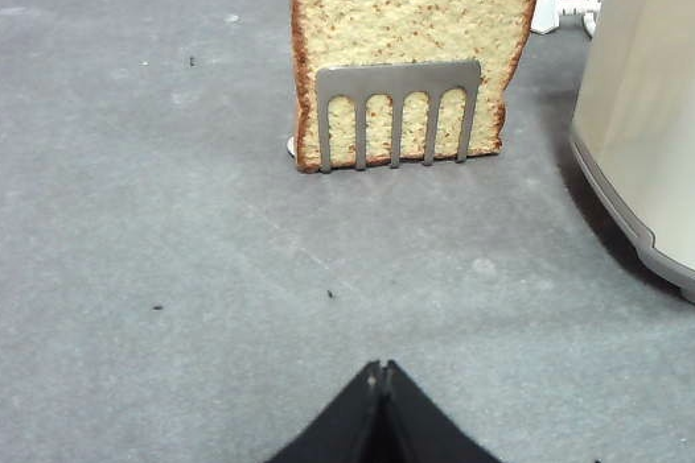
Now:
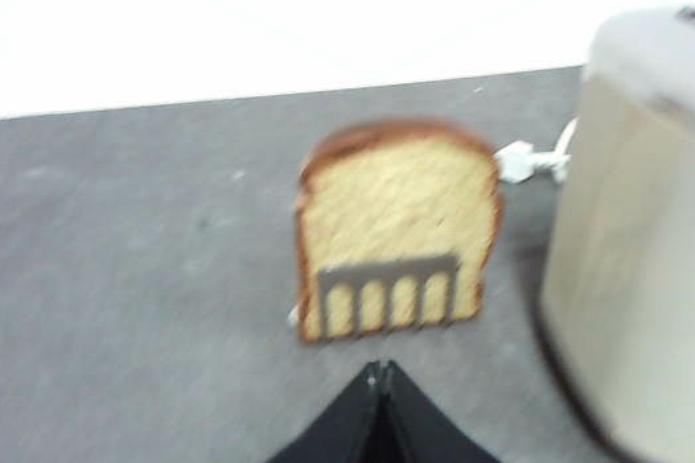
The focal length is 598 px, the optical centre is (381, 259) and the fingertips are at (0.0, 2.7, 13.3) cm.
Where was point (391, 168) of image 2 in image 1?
out of view
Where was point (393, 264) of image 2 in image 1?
[405, 70]
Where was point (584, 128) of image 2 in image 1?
out of view
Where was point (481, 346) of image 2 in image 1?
[501, 180]
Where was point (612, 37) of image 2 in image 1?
out of view
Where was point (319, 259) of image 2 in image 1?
[318, 56]
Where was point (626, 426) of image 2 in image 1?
[668, 244]
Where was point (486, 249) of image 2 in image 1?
[512, 63]
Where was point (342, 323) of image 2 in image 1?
[345, 149]
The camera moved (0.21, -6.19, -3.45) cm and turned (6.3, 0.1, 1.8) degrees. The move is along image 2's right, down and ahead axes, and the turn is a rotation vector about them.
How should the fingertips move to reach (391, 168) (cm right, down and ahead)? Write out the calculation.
In image 1: out of view, so can't triangulate
Depth: about 29.0 cm
Right of the camera = (x - centre x) * depth / focal length = (391 - 381) * 29.0 / 598 = 0.5 cm
Down from the camera = (y - centre y) * depth / focal length = (168 - 259) * 29.0 / 598 = -4.4 cm
Offset = (right, down, depth) - fingertips = (0.5, -4.4, 29.0) - (0.0, 2.7, 13.3) = (0.5, -7.1, 15.7) cm
Between the fingers? no
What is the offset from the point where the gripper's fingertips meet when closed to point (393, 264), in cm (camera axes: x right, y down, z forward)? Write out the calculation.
In image 1: (405, 70)
Lens distortion: small
With the camera's turn undone = (405, 70) rotated by (-6.3, -0.1, -1.8) degrees = (399, 140)
Parallax in y = 140 - 264 = -124 px
Pixels from centre = 140 - 259 = -119 px
Depth = (focal length * move down - pixels from centre * move ahead) / parallax = (598 * (-6.19) - (-119) * (-3.45)) / (-124) = (-3701.62 - 410.55) / (-124) = -4112.17 / (-124) = 33.2 cm
Right of the camera = (x - centre x) * depth / focal length = (393 - 381) * 33.2 / 598 = 0.7 cm
Down from the camera = (y - centre y) * depth / focal length = (264 - 259) * 33.2 / 598 = 0.3 cm
Offset = (right, down, depth) - fingertips = (0.7, 0.3, 33.2) - (0.0, 2.7, 13.3) = (0.7, -2.4, 19.9) cm
Between the fingers? no
